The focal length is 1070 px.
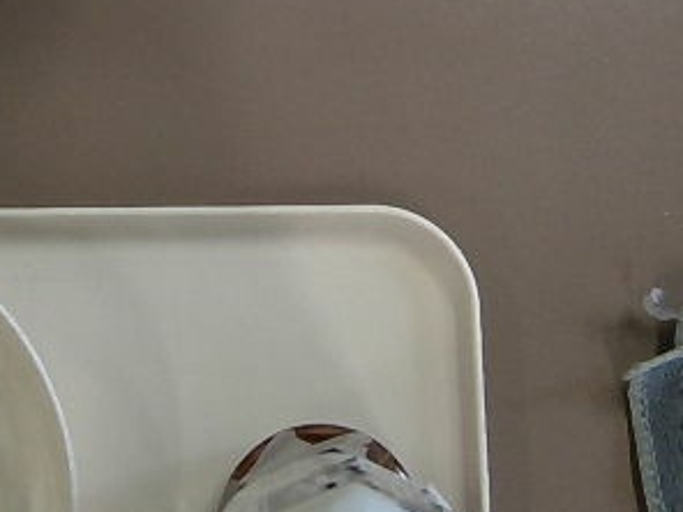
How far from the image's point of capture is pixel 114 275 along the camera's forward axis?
0.362 m

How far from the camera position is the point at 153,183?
14.48 inches

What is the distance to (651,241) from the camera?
0.377 metres

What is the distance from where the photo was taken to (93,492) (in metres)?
0.355

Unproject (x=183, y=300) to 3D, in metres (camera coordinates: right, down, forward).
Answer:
(-0.054, 0.015, 0.363)

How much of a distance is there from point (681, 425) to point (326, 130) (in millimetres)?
153

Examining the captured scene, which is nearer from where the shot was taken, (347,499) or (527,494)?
(347,499)

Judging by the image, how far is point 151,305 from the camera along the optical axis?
36.2cm

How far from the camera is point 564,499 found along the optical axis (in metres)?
0.366

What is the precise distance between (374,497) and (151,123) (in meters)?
0.201

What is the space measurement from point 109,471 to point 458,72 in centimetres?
18.2

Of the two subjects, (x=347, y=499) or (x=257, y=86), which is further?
(x=257, y=86)

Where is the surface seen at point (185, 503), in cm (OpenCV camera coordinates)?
(-5.1, 8.1, 35.6)

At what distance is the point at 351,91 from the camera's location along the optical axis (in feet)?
1.236

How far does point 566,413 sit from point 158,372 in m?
0.137

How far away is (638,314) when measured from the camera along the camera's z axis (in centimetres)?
37.5

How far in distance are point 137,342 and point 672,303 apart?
18.3cm

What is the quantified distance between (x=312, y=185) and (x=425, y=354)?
2.72 inches

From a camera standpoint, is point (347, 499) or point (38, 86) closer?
point (347, 499)

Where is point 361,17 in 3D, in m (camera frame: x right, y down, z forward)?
(0.007, -0.086, 0.380)

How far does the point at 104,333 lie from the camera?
14.19 inches
